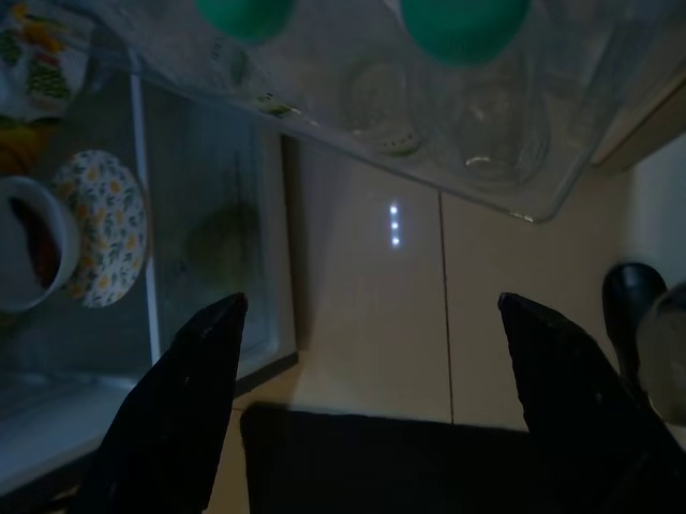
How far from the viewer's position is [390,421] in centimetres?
71.2

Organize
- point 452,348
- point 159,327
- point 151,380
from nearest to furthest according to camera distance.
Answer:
point 151,380 → point 159,327 → point 452,348

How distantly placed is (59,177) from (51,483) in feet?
1.152

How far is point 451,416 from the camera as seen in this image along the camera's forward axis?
675 mm

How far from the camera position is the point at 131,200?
18.91 inches

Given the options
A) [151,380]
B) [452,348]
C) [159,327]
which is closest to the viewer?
[151,380]

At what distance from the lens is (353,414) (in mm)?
736

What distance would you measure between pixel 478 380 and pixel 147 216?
1.708 feet

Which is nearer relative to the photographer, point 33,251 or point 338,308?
point 33,251

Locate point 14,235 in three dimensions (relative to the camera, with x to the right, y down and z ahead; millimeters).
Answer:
(-403, -28, 519)

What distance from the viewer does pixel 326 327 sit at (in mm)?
746

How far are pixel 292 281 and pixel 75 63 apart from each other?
1.443 feet

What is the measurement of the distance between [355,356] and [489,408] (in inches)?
8.93

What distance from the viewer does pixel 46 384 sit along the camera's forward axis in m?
0.534

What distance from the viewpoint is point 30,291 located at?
0.501m

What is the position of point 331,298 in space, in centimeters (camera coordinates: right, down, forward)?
(-1.9, 6.9, 73.8)

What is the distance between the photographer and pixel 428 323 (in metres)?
0.680

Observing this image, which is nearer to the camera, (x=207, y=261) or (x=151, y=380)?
(x=151, y=380)

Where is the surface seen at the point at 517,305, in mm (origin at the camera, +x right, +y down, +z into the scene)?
(43, 12, 104)

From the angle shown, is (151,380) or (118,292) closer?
(151,380)

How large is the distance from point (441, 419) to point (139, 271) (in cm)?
49.8

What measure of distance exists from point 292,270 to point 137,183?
337 mm

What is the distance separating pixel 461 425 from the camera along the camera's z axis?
66.9 cm
